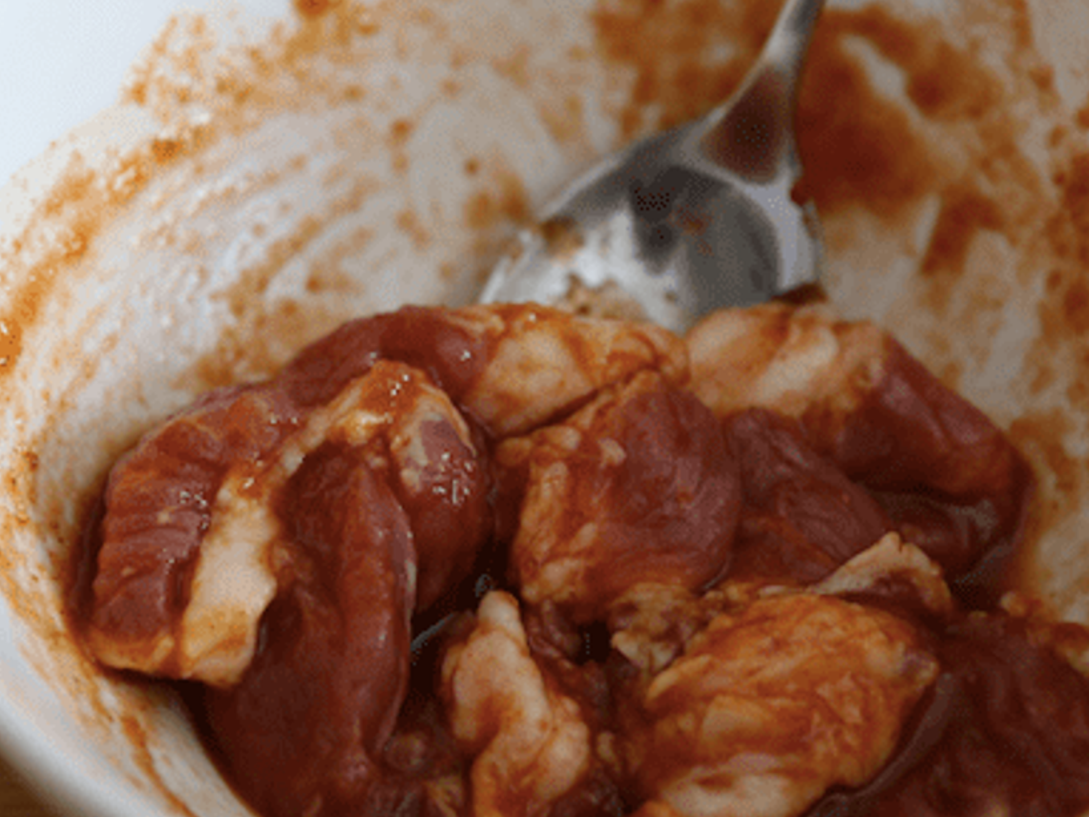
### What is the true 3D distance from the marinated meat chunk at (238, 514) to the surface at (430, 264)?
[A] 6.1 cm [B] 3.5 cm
[A] 6.1 cm

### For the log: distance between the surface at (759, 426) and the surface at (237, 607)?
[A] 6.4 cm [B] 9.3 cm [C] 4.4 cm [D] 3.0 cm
[A] 6.4 cm

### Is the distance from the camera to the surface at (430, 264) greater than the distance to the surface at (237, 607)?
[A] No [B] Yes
[B] Yes

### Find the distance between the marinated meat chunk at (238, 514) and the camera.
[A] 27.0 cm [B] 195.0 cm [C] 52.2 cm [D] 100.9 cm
[A] 27.0 cm

